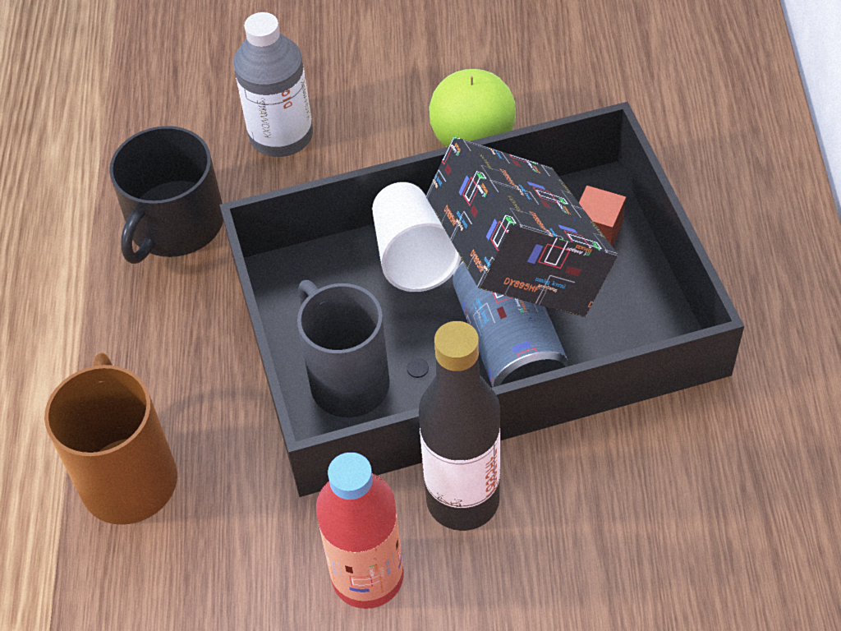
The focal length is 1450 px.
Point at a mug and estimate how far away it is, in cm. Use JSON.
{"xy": [342, 328], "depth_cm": 122.5}
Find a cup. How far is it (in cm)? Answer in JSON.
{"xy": [416, 247], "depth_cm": 128.7}
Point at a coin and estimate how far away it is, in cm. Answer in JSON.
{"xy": [417, 368], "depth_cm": 124.2}
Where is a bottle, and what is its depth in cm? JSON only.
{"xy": [360, 533], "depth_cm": 102.4}
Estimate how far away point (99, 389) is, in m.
1.15
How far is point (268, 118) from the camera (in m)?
1.35
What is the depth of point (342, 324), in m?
1.22
